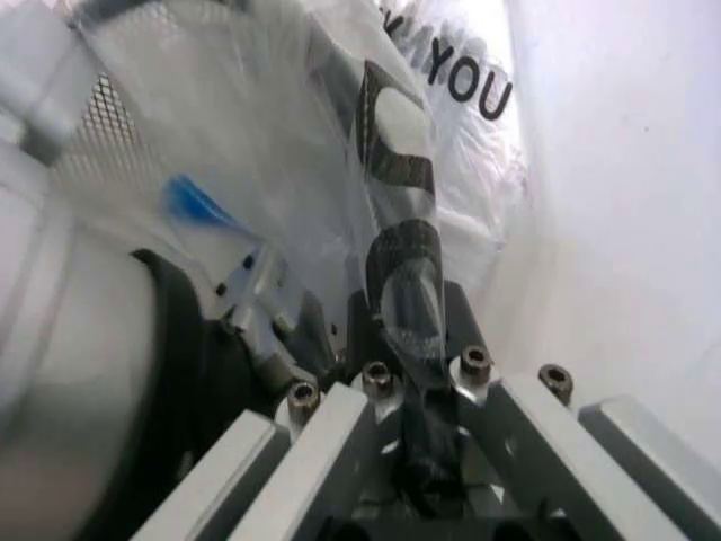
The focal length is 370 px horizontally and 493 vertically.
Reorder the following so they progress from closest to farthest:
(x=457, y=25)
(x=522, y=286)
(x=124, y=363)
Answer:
1. (x=124, y=363)
2. (x=457, y=25)
3. (x=522, y=286)

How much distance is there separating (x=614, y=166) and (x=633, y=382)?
18.0 cm

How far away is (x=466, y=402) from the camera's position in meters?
0.092

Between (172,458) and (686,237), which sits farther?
(686,237)

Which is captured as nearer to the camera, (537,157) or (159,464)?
(159,464)

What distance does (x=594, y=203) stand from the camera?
1.210ft

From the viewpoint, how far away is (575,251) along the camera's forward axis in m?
0.385

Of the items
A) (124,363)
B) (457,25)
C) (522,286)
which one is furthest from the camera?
(522,286)

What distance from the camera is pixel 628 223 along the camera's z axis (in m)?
0.364

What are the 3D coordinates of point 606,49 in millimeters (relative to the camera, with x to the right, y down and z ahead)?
(227, -156, 336)

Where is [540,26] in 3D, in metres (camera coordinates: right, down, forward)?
(0.171, -0.177, 0.348)

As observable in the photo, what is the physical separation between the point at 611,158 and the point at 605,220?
0.151ft

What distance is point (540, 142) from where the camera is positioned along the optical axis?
0.370m

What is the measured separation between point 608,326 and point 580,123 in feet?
0.540

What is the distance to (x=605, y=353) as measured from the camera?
1.310 feet

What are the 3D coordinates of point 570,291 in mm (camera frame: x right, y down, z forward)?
(227, 14, 395)

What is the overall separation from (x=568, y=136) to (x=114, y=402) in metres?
0.402

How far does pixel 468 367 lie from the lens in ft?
0.312

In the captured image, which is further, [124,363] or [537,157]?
[537,157]

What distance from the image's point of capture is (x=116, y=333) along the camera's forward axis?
0.306 feet

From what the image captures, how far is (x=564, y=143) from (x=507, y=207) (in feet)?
0.276

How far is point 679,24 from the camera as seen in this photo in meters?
0.317

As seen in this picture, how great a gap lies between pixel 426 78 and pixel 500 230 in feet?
0.421
